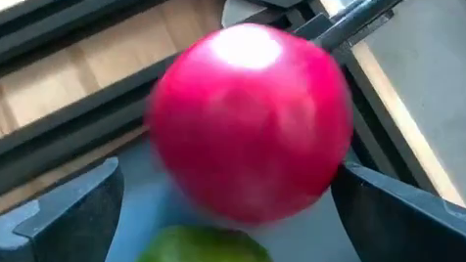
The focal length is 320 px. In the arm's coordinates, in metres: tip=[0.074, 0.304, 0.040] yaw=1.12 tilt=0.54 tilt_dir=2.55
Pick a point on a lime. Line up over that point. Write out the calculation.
Lime: pixel (202, 256)
Spot straight below the gripper: (228, 173)
Offset right in the image: about -0.010 m
Offset up in the image: about -0.027 m
Image right, in the arm's axes = (cos(yaw), sin(yaw)) = (cos(1.12), sin(1.12)) = (0.436, 0.900)
Image up, in the arm's axes = (-sin(yaw), cos(yaw)) = (-0.900, 0.436)
Move = offset right * image right + offset up * image up = -0.010 * (0.436, 0.900) + (-0.027) * (-0.900, 0.436) = (0.020, -0.021) m
Target = tip + move = (0.074, 0.304) + (0.020, -0.021) = (0.094, 0.283) m
Length of the move = sqrt(0.020^2 + (-0.021)^2) = 0.029 m
Lined up already (within 0.02 m)? 0.029 >= 0.02, so no
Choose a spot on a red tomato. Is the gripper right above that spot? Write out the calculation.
Red tomato: pixel (251, 124)
Spot straight below the gripper: (228, 173)
Offset right in the image: about 0.001 m
Offset up in the image: about 0.012 m
Image right, in the arm's axes = (cos(yaw), sin(yaw)) = (cos(1.12), sin(1.12)) = (0.436, 0.900)
Image up, in the arm's axes = (-sin(yaw), cos(yaw)) = (-0.900, 0.436)
Move = offset right * image right + offset up * image up = 0.001 * (0.436, 0.900) + 0.012 * (-0.900, 0.436) = (-0.010, 0.006) m
Target = tip + move = (0.074, 0.304) + (-0.010, 0.006) = (0.064, 0.310) m
Length of the move = sqrt((-0.010)^2 + 0.006^2) = 0.012 m
Lined up (within 0.02 m)? 0.012 < 0.02, so yes
